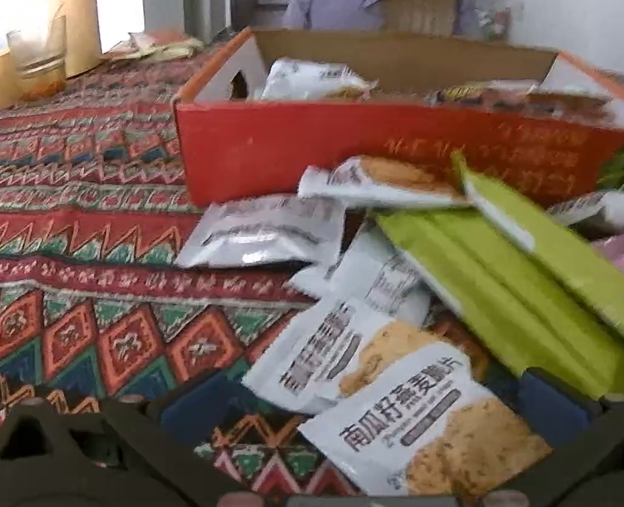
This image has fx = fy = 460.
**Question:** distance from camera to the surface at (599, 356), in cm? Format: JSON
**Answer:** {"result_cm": 14}

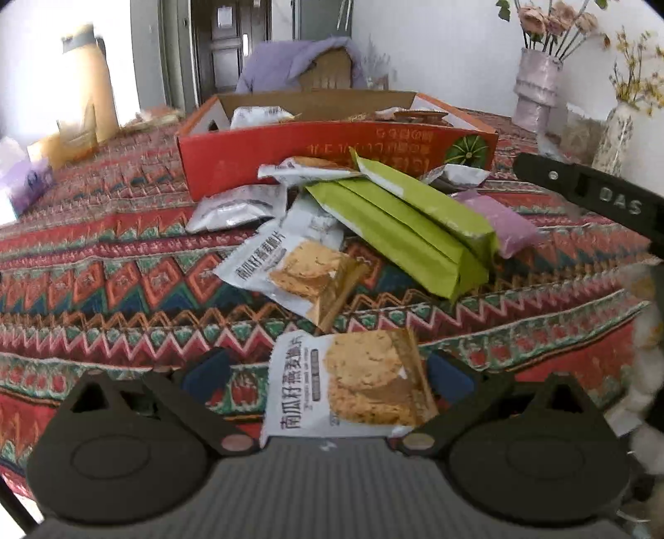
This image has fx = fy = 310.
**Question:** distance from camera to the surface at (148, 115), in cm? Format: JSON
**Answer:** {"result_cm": 56}

